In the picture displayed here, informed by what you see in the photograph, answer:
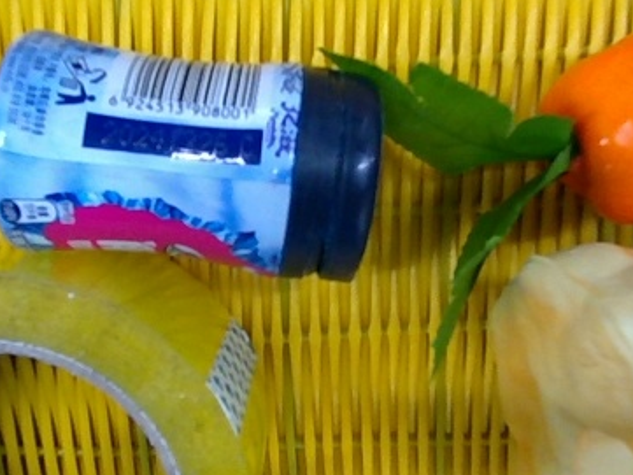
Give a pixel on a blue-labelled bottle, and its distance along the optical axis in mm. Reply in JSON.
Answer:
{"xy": [186, 156], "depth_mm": 135}

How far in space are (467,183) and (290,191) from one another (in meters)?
0.07

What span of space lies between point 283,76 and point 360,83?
0.056 ft

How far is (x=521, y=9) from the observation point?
0.577 feet

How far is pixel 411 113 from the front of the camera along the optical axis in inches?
6.21

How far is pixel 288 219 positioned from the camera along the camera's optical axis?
138mm

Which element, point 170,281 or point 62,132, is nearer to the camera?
point 62,132

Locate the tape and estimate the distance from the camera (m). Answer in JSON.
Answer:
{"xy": [2, 447], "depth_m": 0.200}

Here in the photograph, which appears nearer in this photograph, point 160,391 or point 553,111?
point 160,391

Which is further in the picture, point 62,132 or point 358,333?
point 358,333

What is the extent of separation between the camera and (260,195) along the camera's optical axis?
0.14 meters

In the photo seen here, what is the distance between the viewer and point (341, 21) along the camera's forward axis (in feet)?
0.57

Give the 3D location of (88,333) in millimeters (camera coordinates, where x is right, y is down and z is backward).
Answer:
(-47, 20, -139)

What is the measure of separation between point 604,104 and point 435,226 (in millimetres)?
55

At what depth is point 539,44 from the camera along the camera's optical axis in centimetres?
17.8

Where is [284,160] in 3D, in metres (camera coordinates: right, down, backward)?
(-0.006, -0.015, -0.135)

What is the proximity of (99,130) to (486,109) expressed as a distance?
79 millimetres

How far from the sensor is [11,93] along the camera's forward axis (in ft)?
0.43

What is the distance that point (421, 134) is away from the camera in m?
0.17
